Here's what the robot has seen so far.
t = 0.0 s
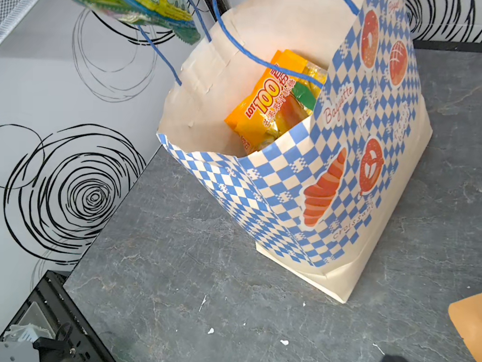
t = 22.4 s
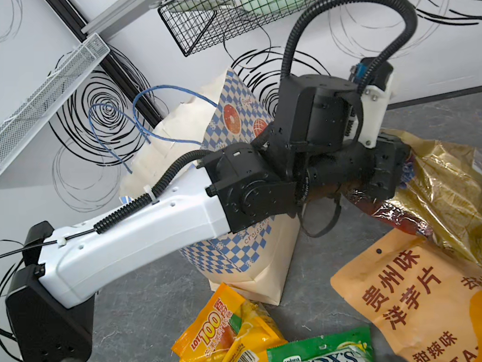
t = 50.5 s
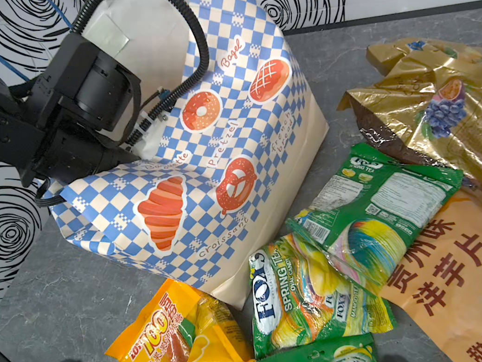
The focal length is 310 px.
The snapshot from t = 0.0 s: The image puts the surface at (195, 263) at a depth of 53.9 centimetres.
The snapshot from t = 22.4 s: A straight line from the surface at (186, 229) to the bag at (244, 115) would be 26.4 centimetres long.
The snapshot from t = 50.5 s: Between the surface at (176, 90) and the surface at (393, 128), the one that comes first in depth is the surface at (176, 90).
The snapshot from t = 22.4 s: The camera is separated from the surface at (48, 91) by 72.6 centimetres.
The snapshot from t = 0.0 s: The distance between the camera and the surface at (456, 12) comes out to 53.9 centimetres.
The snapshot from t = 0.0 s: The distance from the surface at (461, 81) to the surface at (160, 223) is 56.6 centimetres.
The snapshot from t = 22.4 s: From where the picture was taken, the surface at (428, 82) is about 65.4 centimetres away.
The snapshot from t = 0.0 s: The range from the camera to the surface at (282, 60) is 45.2 centimetres.
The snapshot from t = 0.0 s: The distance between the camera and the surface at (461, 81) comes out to 50.0 centimetres.
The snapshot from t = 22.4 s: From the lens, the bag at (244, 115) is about 51.1 centimetres away.
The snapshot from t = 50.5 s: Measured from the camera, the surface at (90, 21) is 29.9 centimetres away.
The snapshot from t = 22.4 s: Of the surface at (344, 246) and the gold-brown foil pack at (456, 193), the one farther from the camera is the surface at (344, 246).
